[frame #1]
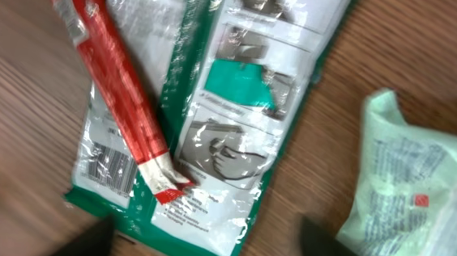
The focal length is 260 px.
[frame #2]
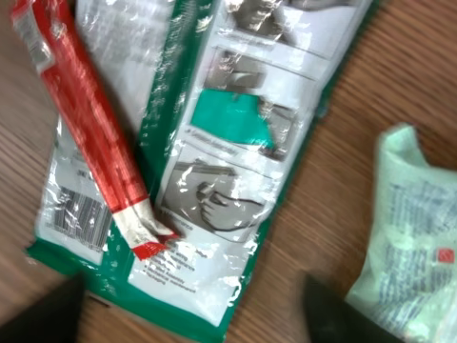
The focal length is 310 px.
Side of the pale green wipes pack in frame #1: right.
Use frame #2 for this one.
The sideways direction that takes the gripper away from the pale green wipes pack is left.
